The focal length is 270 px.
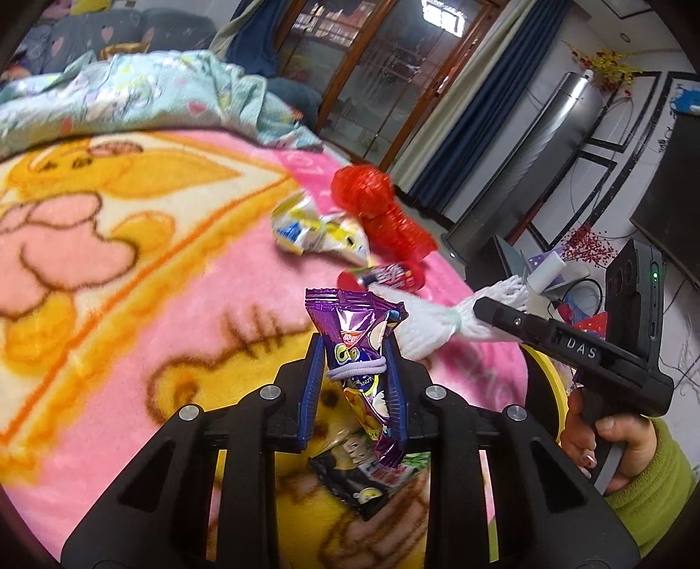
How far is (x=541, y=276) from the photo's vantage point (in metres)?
0.978

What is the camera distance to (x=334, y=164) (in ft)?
1.461

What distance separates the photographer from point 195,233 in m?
0.192

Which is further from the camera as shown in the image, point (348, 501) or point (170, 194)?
point (170, 194)

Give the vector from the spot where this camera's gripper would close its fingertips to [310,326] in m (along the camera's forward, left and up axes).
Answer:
(0.058, 0.028, 0.001)

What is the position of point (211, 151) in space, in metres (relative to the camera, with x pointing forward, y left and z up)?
(0.294, 0.183, 0.168)

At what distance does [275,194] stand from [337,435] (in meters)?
0.250

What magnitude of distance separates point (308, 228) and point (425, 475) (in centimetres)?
20.8

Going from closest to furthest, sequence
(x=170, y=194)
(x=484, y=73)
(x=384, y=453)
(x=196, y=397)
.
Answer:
(x=384, y=453) < (x=196, y=397) < (x=170, y=194) < (x=484, y=73)

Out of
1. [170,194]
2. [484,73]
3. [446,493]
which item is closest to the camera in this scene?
[446,493]

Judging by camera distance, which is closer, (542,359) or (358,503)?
(358,503)

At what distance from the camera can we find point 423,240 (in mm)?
286

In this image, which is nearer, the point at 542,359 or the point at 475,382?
the point at 475,382

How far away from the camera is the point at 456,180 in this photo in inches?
76.66

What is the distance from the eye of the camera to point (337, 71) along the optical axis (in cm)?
189.8

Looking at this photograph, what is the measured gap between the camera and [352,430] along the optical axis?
0.144 metres

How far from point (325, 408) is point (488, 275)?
1.245m

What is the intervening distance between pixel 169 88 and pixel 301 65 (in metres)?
2.469

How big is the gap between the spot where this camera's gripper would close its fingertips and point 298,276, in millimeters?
103

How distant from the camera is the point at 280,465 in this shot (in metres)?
0.112

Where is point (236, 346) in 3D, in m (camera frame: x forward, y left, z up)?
(0.149, 0.069, -0.041)

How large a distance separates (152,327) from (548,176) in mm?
2163

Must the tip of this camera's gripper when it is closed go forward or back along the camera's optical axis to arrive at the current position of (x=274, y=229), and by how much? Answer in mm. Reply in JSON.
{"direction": "forward", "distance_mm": 79}

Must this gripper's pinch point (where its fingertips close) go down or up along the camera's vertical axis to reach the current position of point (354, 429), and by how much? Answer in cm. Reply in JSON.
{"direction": "down", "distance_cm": 5.6}

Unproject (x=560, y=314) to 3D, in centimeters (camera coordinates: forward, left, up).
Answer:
(89.6, -91.3, -15.4)

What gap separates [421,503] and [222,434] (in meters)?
0.142

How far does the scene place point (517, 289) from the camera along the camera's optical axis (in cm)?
19.2
